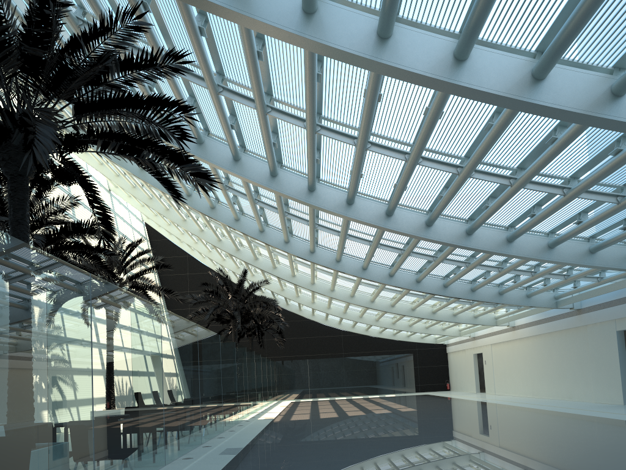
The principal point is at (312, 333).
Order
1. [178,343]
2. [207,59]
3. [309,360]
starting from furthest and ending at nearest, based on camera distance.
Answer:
1. [309,360]
2. [178,343]
3. [207,59]

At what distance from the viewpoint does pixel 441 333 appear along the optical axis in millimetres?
30499

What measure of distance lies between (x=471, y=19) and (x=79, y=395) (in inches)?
229

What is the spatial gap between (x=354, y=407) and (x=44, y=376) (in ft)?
64.2

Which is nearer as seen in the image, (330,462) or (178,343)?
(330,462)

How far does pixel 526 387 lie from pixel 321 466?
59.4ft

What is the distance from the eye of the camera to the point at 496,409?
18033mm

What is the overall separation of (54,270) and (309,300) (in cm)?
2550

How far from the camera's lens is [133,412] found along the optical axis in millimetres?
7386

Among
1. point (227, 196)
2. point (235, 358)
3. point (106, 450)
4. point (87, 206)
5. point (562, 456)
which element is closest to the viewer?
point (106, 450)

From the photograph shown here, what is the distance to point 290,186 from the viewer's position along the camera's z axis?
12498mm

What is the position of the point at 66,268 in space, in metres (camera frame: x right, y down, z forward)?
(-2.58, -0.68, 5.57)

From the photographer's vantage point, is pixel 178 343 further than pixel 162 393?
Yes

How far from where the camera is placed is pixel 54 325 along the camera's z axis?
5.24 m

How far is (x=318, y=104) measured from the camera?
927cm

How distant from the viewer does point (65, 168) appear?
7.53m

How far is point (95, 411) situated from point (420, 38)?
19.2 ft

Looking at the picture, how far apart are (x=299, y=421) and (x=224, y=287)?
1099 cm

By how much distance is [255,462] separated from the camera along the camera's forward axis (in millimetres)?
8875

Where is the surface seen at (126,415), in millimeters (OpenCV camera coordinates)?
(-2486, 1084, 7093)

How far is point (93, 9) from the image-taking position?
865 cm

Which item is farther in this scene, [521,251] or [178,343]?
[521,251]

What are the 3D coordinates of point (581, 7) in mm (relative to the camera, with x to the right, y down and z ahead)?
(2615, -3183, 5199)
